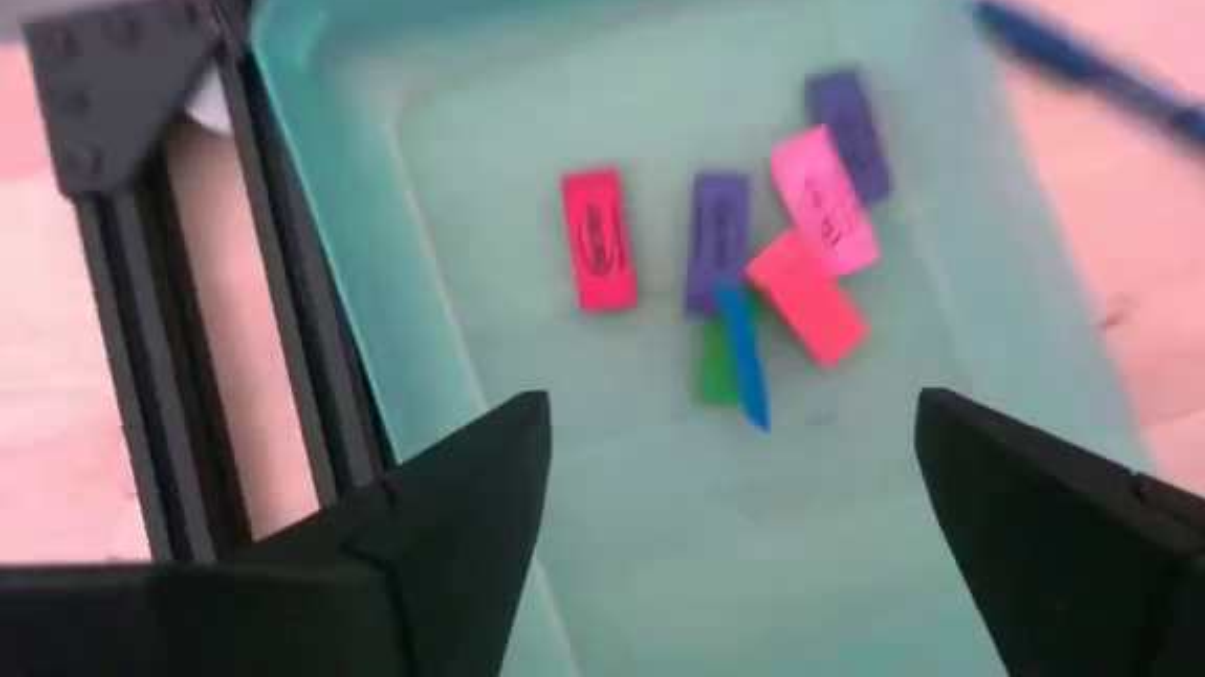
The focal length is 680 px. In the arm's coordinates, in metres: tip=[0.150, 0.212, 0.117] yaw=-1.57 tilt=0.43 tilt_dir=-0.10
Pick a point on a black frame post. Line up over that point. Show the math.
Black frame post: at (273, 281)
Going straight down, the gripper lands at: (688, 387)
Offset right in the picture ≈ -0.139 m
Offset up in the picture ≈ 0.036 m
Picture right, in the arm's axes = (cos(yaw), sin(yaw)) = (cos(-1.57), sin(-1.57)) = (0.001, -1.000)
Picture up, in the arm's axes = (-sin(yaw), cos(yaw)) = (1.000, 0.001)
Move = offset right * picture right + offset up * picture up = -0.139 * (0.001, -1.000) + 0.036 * (1.000, 0.001) = (0.036, 0.139) m
Target = tip + move = (0.150, 0.212) + (0.036, 0.139) = (0.186, 0.351) m
Length of the move = sqrt(0.036^2 + 0.139^2) = 0.144 m
Lined up before the move (within 0.02 m)? 0.144 >= 0.02, so no
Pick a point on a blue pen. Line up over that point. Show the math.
Blue pen: at (1132, 84)
Going straight down, the gripper lands at: (688, 387)
Offset right in the picture ≈ 0.165 m
Offset up in the picture ≈ 0.112 m
Picture right, in the arm's axes = (cos(yaw), sin(yaw)) = (cos(-1.57), sin(-1.57)) = (0.001, -1.000)
Picture up, in the arm's axes = (-sin(yaw), cos(yaw)) = (1.000, 0.001)
Move = offset right * picture right + offset up * picture up = 0.165 * (0.001, -1.000) + 0.112 * (1.000, 0.001) = (0.112, -0.165) m
Target = tip + move = (0.150, 0.212) + (0.112, -0.165) = (0.262, 0.047) m
Length of the move = sqrt(0.112^2 + (-0.165)^2) = 0.199 m
Lined up before the move (within 0.02 m)? 0.199 >= 0.02, so no
